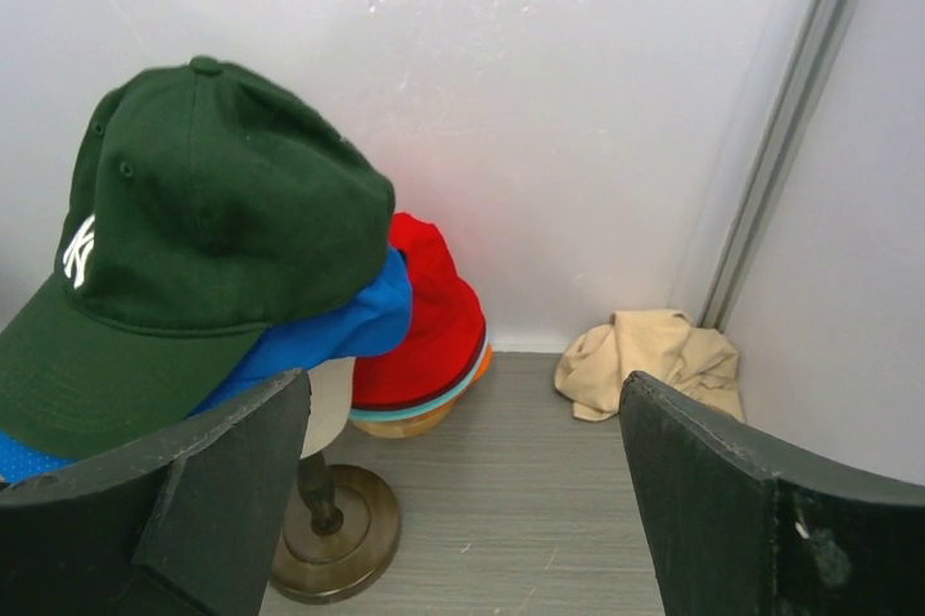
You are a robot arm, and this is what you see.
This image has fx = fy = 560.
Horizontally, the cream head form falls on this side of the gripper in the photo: left
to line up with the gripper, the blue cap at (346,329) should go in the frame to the right.
